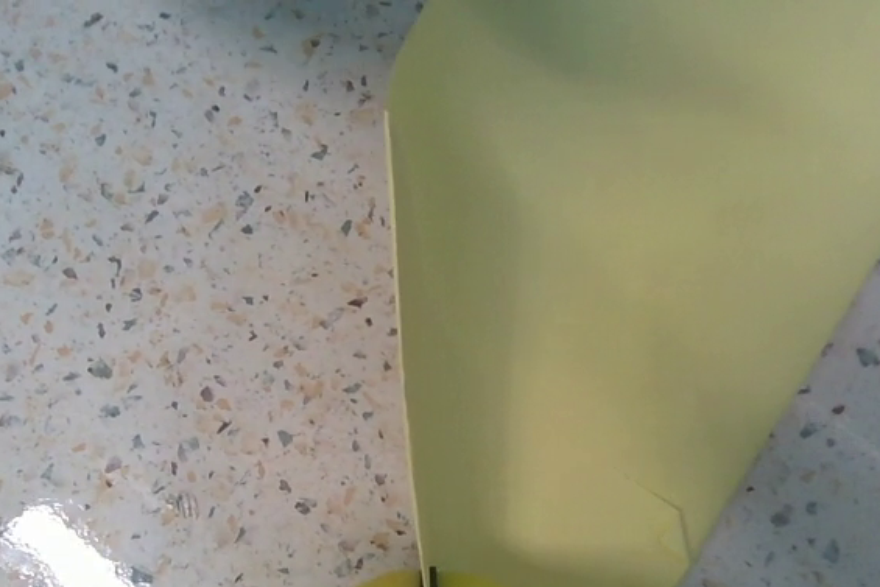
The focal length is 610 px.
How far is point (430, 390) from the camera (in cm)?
10.9
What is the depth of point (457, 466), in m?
0.105
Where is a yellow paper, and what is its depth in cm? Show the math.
Location: (650, 193)
Opposite edges: (402, 316), (840, 316)
Size in the image = 840 - 402 = 438 px
True size ≈ 8.0 cm
Distance = focal length · true size / size in the image = 610 · 8.0 / 438 = 11.1 cm
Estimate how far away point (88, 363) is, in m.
0.112
